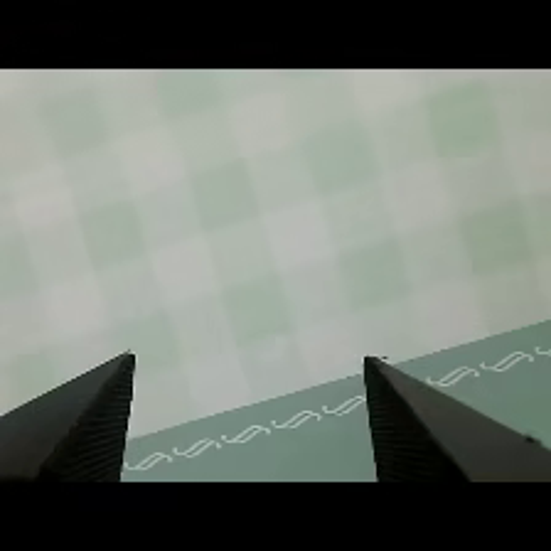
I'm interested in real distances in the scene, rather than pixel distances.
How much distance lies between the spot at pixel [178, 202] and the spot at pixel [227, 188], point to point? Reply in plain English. Between the spot at pixel [178, 202] and the spot at pixel [227, 188], the distance is 3.4 centimeters.
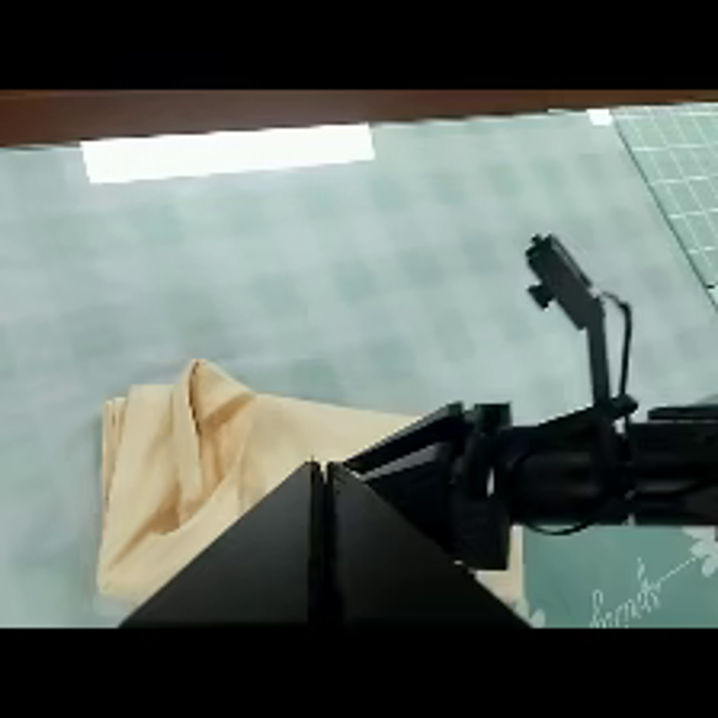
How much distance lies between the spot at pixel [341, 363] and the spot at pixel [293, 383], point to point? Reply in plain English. Between the spot at pixel [341, 363] and the spot at pixel [293, 383], the distance is 5.0 centimeters.
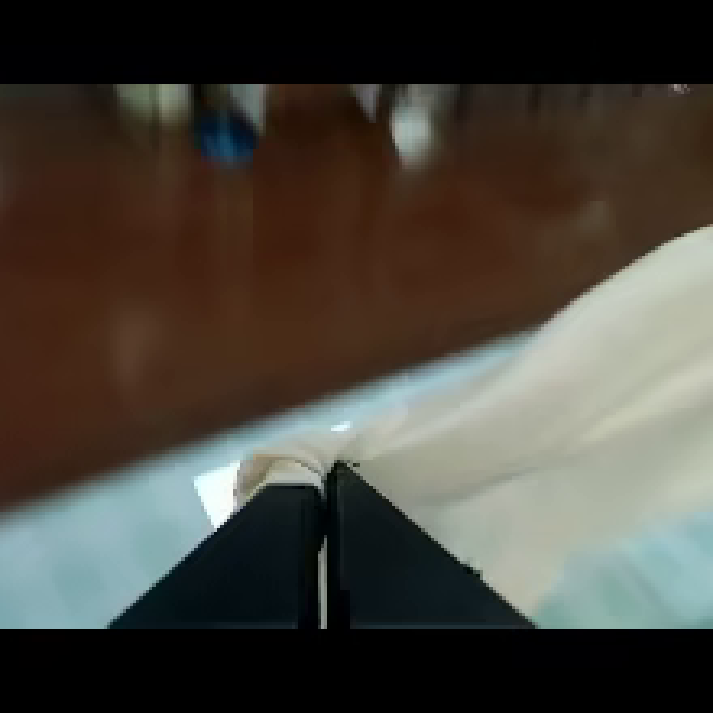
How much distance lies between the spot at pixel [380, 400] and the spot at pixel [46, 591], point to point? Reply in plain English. Between the spot at pixel [380, 400] and the spot at pixel [46, 591], the distance is 42.8 centimeters.
